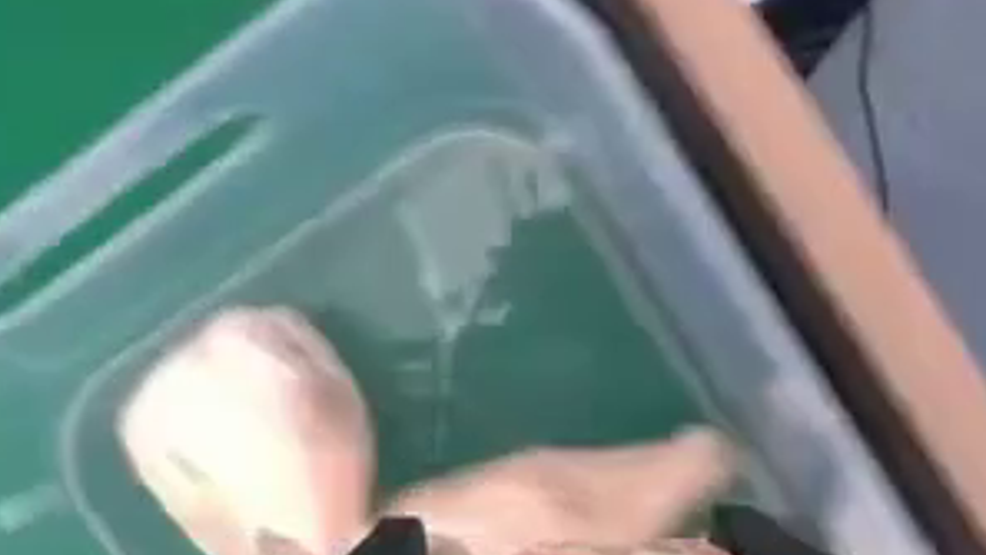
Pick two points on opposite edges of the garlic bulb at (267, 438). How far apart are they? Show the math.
True size ~ 3.8 cm
Endpoints: (174, 516), (346, 375)
Size in the image = sqrt((346 - 174)**2 + (516 - 375)**2) = 222 px
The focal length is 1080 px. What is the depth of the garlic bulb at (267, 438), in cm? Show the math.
Depth = focal length * true size / size in the image = 1080 * 3.8 / 222 = 18.5 cm
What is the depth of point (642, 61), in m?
0.197
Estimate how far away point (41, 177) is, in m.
0.227
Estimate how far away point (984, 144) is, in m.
0.921
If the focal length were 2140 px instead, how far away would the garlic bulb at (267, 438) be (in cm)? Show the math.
Depth = focal length * true size / size in the image = 2140 * 3.8 / 222 = 36.6 cm
